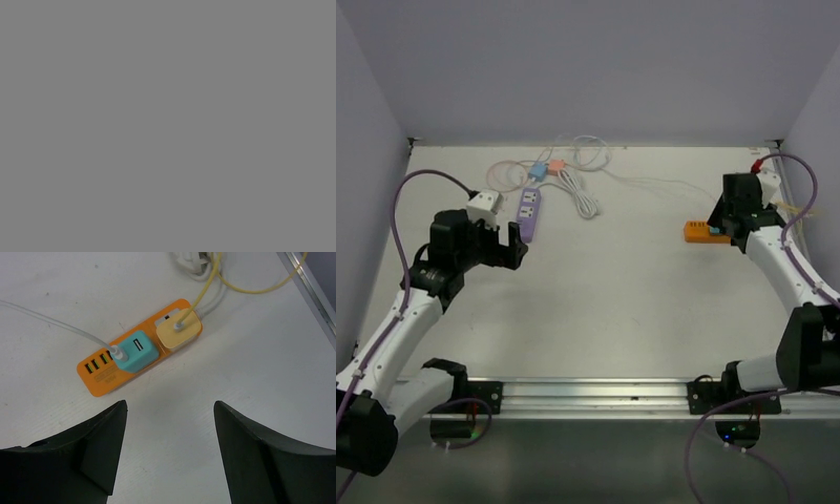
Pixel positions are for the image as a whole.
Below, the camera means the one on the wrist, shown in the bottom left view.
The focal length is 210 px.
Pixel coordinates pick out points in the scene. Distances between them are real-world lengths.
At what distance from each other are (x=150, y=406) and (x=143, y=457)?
71 millimetres

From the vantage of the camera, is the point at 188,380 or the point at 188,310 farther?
the point at 188,380

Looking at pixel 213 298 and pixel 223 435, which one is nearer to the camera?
pixel 223 435

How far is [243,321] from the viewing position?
0.892 feet

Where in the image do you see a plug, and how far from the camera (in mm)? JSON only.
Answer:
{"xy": [135, 353], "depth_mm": 199}

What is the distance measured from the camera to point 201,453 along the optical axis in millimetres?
283

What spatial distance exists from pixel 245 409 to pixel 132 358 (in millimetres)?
169

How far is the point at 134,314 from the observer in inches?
10.73

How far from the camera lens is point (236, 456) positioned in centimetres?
9.9

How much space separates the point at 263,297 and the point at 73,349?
263 mm

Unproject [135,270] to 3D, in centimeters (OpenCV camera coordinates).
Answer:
(-4.8, -14.5, 26.9)

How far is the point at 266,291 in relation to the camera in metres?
0.269

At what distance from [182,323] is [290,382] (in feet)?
0.607

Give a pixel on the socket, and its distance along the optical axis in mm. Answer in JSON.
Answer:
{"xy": [101, 379], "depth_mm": 248}

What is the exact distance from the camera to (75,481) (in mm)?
71

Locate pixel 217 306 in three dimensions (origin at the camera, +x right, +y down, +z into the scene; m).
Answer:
(0.060, -0.099, 0.271)

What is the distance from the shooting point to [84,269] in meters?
0.270

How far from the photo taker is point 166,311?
241 mm
